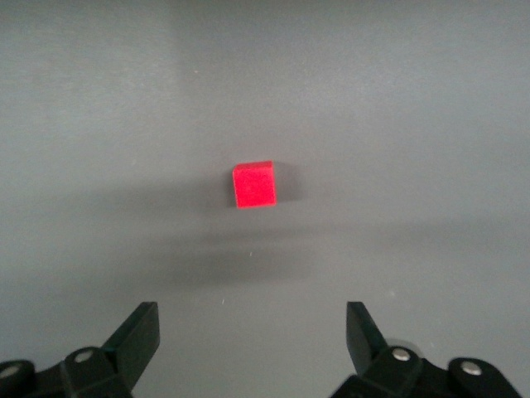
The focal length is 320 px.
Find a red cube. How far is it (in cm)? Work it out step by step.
Location: (254, 188)
Opposite edges: (252, 163), (256, 206)
Apparent span = √((256 - 252)² + (206 - 163)²) = 43 px
Actual span ≈ 3.9 cm
Depth = focal length · actual span / apparent span = 320 · 3.9 / 43 = 29.0 cm
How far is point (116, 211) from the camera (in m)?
0.329
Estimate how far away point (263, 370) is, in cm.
38.0
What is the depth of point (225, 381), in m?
0.385
